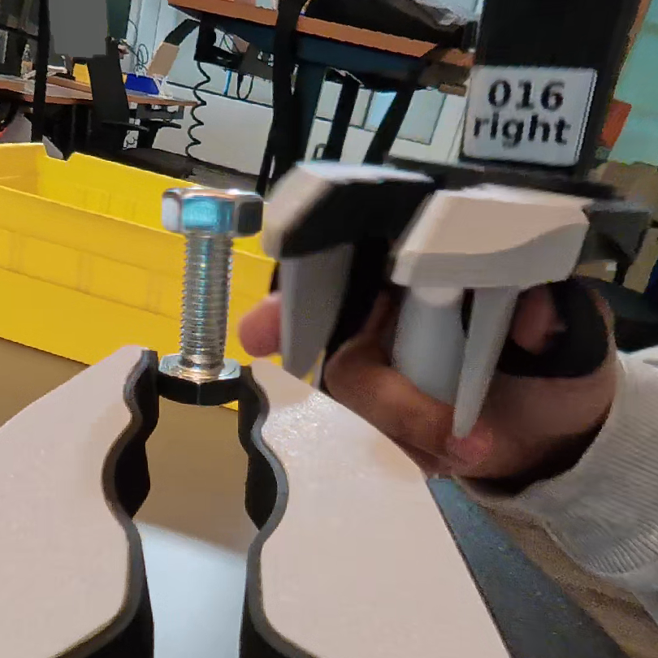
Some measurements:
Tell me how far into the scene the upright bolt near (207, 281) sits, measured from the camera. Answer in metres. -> Estimated at 0.123 metres.
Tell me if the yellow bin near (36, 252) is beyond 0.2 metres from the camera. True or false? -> True.
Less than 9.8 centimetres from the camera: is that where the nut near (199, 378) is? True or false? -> False.
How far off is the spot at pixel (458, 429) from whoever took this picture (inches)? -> It's 6.7 inches away.
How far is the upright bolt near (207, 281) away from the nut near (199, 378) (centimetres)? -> I get 1.9 centimetres.
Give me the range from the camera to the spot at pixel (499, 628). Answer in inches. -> Estimated at 2.9 inches.
